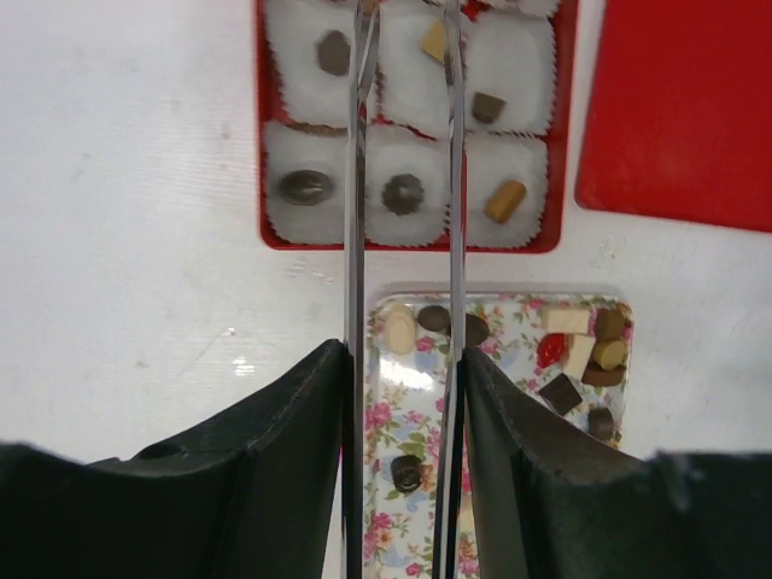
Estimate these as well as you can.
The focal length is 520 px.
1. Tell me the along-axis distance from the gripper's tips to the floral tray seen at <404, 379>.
0.131 metres.
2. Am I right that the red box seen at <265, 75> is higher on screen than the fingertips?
Yes.
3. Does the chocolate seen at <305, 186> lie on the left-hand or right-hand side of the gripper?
Left.
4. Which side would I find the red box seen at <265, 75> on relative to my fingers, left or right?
Left.
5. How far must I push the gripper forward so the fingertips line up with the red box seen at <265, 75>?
0.252 metres.
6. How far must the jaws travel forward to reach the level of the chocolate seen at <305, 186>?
0.206 metres.
